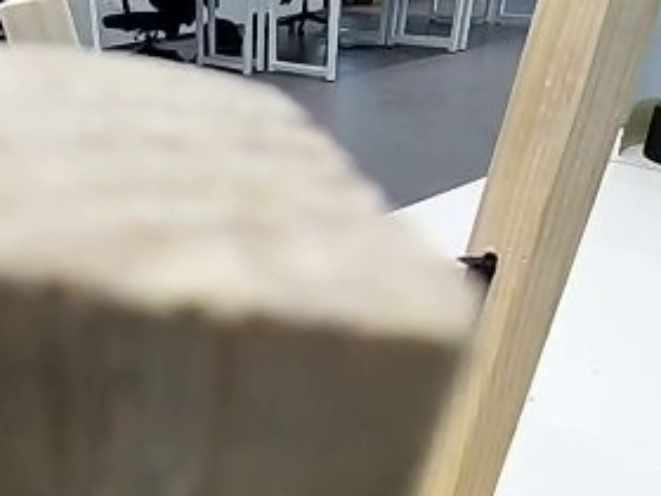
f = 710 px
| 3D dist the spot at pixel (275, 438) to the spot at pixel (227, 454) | 0.3cm |
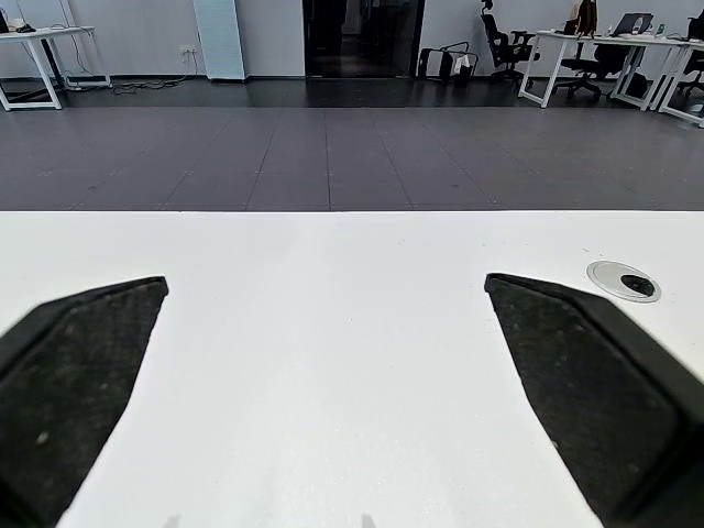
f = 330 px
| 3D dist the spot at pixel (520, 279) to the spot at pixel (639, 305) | 30.9cm |
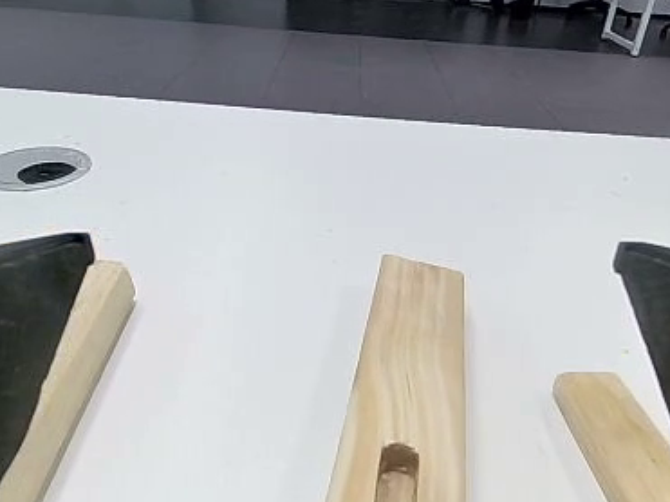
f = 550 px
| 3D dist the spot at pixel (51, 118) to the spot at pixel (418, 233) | 29.5cm |
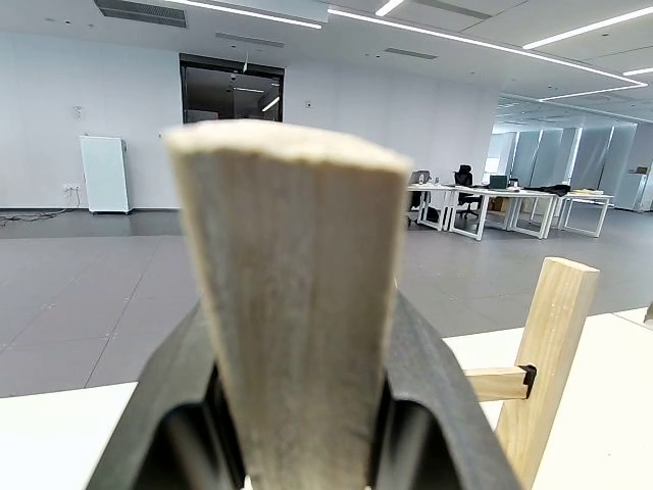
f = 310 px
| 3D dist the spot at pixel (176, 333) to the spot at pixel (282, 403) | 2.7cm |
